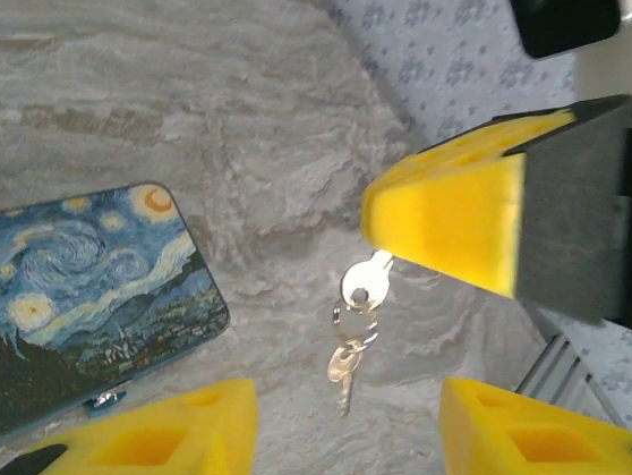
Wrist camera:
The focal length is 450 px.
With respect to the fingers, the tin at (77, 291) is located on the left.
The tin at (77, 291) lies at roughly 28.0 cm from the camera.
